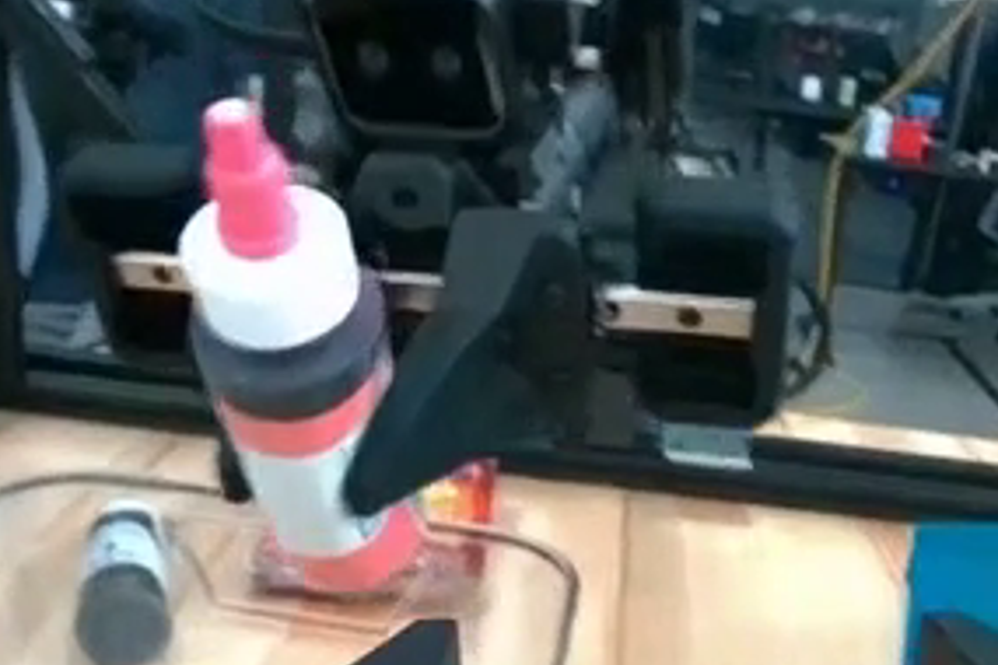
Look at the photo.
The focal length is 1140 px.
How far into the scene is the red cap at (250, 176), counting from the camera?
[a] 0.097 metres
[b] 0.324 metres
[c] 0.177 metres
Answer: [c]
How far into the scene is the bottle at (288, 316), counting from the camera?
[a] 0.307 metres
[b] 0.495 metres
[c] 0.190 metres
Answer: [c]
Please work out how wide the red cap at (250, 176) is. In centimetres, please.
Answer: 1.3 centimetres.
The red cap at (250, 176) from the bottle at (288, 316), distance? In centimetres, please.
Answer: 2.4 centimetres.
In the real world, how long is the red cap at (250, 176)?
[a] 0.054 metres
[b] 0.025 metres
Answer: [b]
